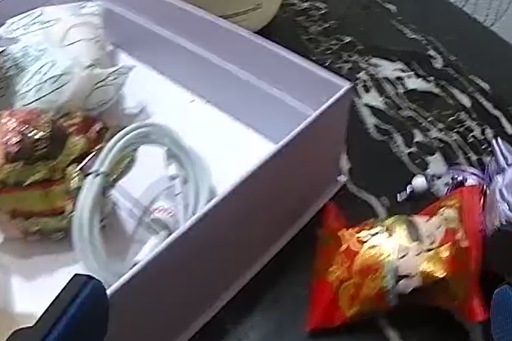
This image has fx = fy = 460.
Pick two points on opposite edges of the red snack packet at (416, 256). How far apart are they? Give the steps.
Physical span ~ 6.2 cm
Edge pixels: (314, 261), (482, 253)
Apparent span = sqrt((482 - 314)**2 + (261 - 253)**2) = 168 px
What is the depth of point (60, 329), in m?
0.08
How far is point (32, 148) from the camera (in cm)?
16.1
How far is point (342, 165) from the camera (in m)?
0.23
